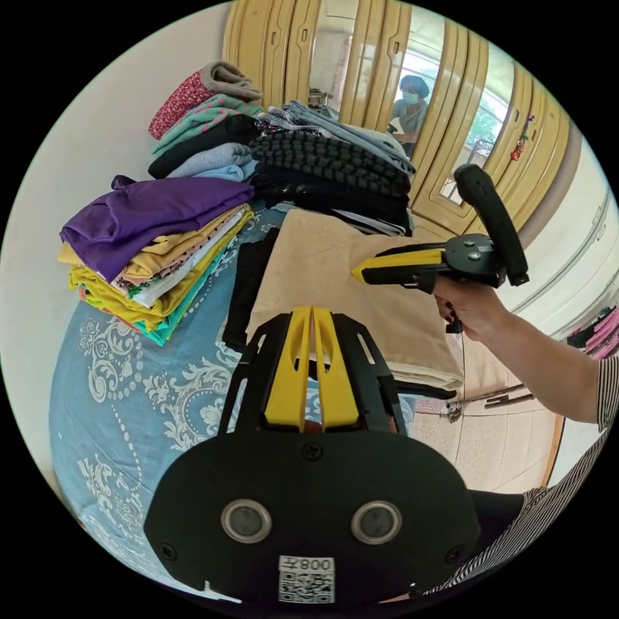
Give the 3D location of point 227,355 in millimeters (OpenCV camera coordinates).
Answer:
(-152, 72, 296)

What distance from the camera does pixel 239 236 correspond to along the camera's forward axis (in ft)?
1.400

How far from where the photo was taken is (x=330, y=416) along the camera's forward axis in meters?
0.063

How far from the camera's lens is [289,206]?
46.5 centimetres

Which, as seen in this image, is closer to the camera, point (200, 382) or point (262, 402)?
point (262, 402)

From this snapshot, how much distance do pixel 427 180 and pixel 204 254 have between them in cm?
109.4

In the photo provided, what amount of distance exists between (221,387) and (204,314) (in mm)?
151

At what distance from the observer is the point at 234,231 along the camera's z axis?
0.347 m

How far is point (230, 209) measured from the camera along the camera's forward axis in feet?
1.006

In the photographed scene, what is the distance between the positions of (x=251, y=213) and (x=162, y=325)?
320 mm

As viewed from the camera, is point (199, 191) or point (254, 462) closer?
point (254, 462)

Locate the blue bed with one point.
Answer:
(129, 387)

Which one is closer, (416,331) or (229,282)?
(416,331)

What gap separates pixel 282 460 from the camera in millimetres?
44

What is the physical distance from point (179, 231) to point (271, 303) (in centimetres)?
18.1

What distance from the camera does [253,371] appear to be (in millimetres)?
79

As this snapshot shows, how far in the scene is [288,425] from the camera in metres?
0.061

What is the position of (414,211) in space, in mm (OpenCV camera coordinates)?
(608, -618, 884)
